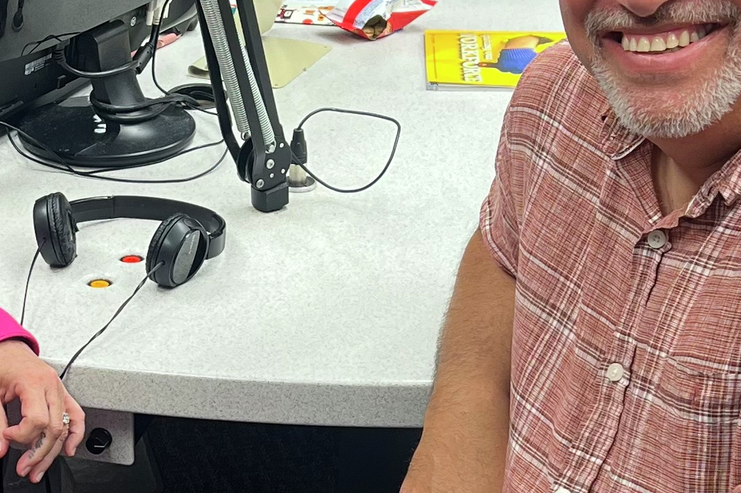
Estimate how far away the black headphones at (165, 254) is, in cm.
175.3
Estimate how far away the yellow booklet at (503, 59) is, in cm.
225.8
